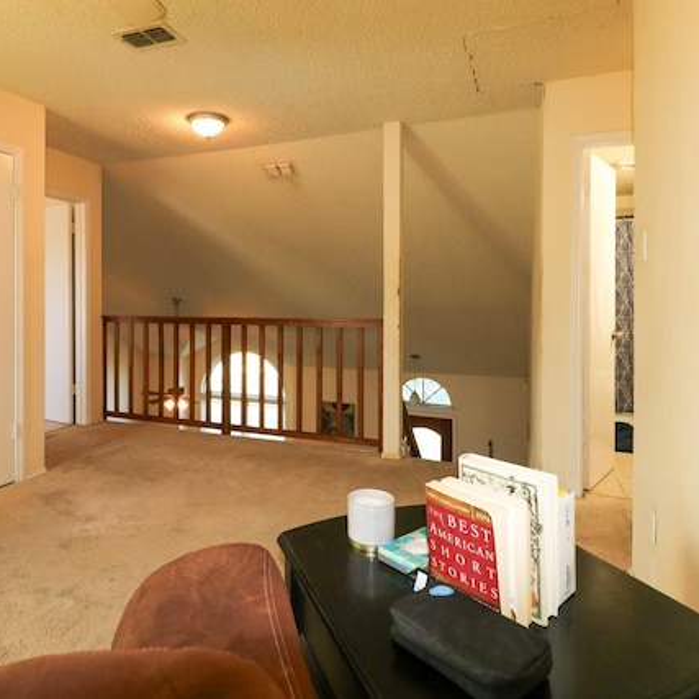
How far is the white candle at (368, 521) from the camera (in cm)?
117.2
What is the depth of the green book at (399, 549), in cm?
110.5
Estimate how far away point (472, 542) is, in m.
0.89
